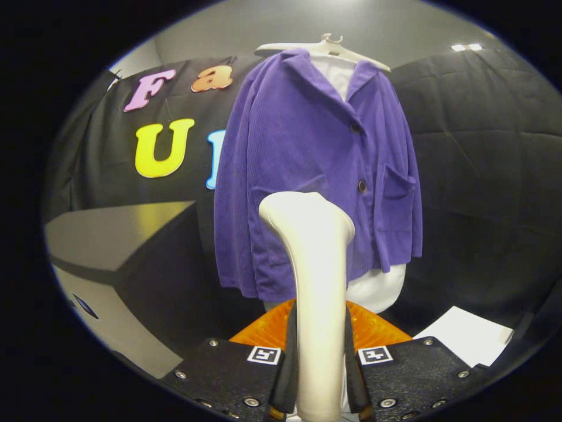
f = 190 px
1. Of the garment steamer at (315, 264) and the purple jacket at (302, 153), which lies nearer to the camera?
The garment steamer.
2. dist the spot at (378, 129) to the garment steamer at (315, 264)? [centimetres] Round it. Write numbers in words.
Thirty-three centimetres.
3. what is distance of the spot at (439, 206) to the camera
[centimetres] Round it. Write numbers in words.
Fifty-seven centimetres.
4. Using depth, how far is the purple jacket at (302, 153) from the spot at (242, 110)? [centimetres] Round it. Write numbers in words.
Fifteen centimetres.
